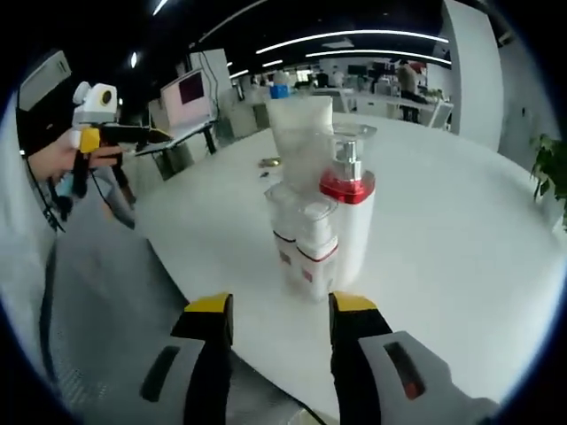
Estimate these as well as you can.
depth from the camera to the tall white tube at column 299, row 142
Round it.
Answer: That's 15 cm.
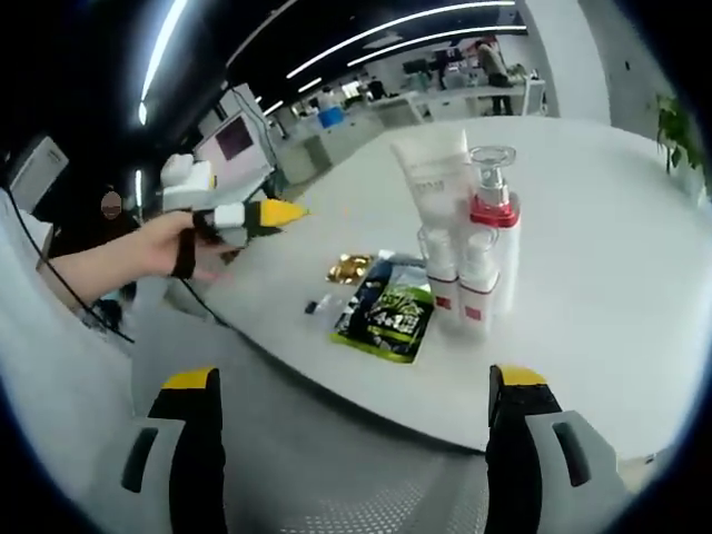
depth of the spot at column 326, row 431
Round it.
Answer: That's 20 cm.
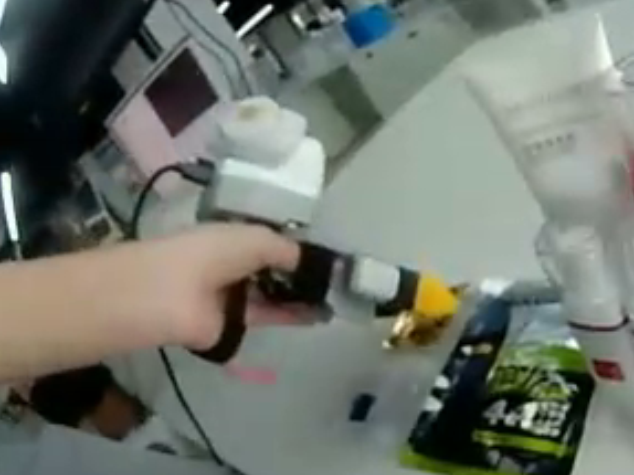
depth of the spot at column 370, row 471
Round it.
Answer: That's 28 cm.
